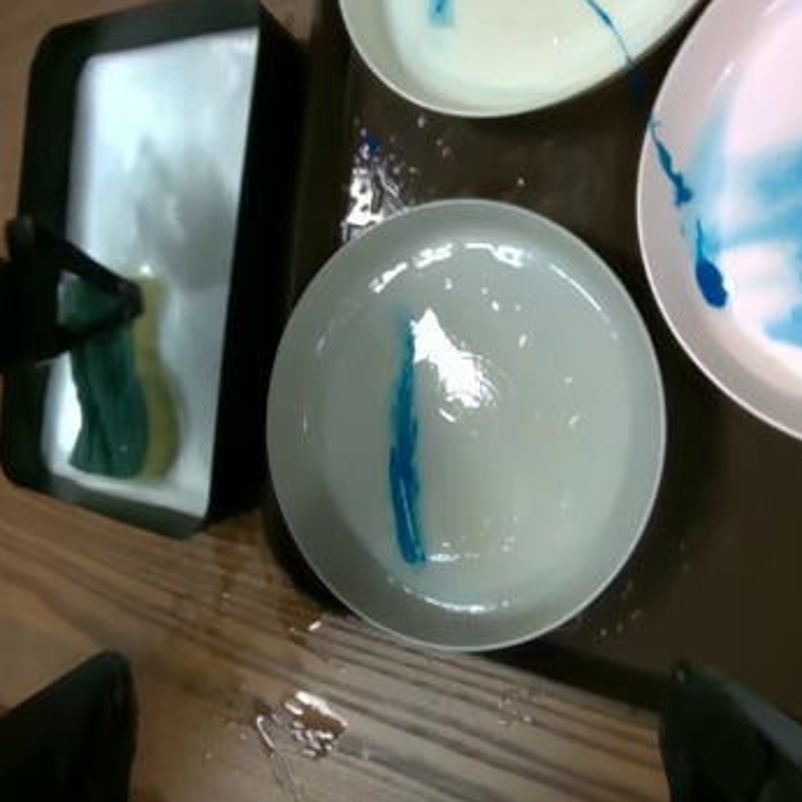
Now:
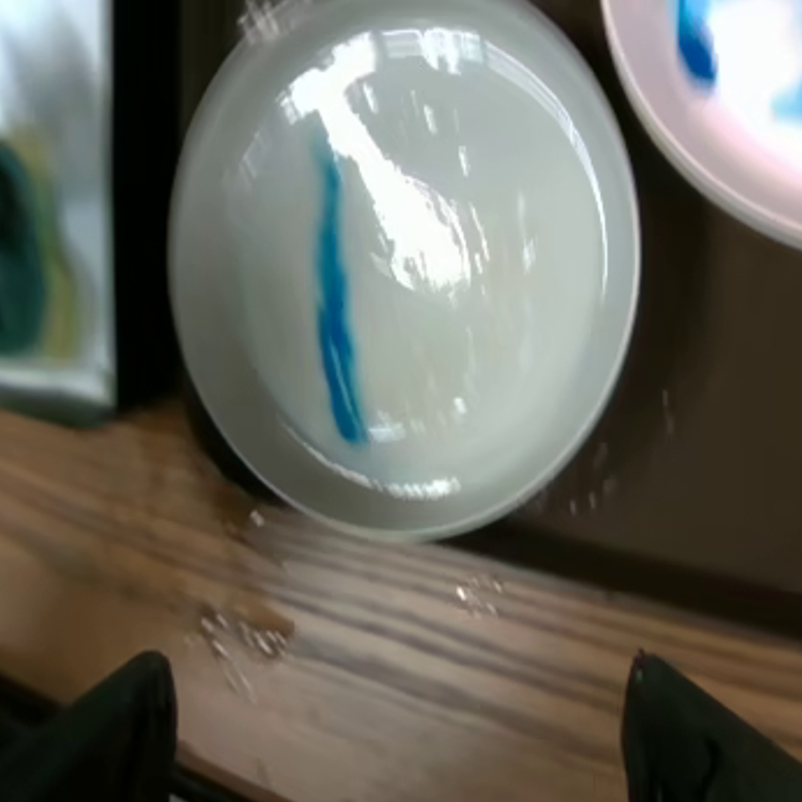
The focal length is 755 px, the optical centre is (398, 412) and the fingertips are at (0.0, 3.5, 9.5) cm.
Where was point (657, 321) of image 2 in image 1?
[678, 485]
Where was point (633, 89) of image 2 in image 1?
[661, 307]
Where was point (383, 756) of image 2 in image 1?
out of view
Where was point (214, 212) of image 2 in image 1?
[309, 364]
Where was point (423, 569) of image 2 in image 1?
[467, 679]
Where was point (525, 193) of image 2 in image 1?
[571, 374]
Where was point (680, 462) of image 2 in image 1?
[695, 601]
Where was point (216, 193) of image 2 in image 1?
[313, 351]
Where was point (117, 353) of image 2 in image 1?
[211, 476]
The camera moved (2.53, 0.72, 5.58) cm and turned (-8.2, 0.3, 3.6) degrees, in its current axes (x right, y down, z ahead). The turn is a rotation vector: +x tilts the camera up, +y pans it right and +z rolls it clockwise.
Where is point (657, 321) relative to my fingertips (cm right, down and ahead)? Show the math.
In image 1: (678, 485)
Lens distortion: small
Without the rotation = (678, 485) rotated by (8.2, -0.3, -3.6) degrees = (674, 359)
Shift in y = 359 - 321 = 38 px
Pixels from centre = 359 - 412 = -53 px
Depth = (focal length * move down - pixels from centre * move ahead) / shift = (755 * 0.72 - (-53) * 5.58) / 38 = (543.6 - (-295.74)) / 38 = 839.34 / 38 = 22.1 cm
Right of the camera = (x - centre x) * depth / focal length = (657 - 398) * 22.1 / 755 = 7.6 cm
Down from the camera = (y - centre y) * depth / focal length = (321 - 412) * 22.1 / 755 = -2.7 cm
From the fingertips = (right, down, depth) - fingertips = (7.6, -2.7, 22.1) - (0.0, 3.5, 9.5) = (7.6, -6.2, 12.6) cm
Between the fingers? no
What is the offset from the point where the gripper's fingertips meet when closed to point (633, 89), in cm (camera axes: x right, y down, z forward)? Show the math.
In image 1: (661, 307)
Lens distortion: small
Without the rotation = (661, 307) rotated by (8.2, -0.3, -3.6) degrees = (654, 177)
Shift in y = 177 - 89 = 88 px
Pixels from centre = 177 - 412 = -235 px
Depth = (focal length * move down - pixels from centre * move ahead) / shift = (755 * 0.72 - (-235) * 5.58) / 88 = (543.6 - (-1311.3)) / 88 = 1854.9 / 88 = 21.1 cm
Right of the camera = (x - centre x) * depth / focal length = (633 - 398) * 21.1 / 755 = 6.6 cm
Down from the camera = (y - centre y) * depth / focal length = (89 - 412) * 21.1 / 755 = -9.0 cm
From the fingertips = (right, down, depth) - fingertips = (6.6, -9.0, 21.1) - (0.0, 3.5, 9.5) = (6.6, -12.5, 11.6) cm
Between the fingers? no
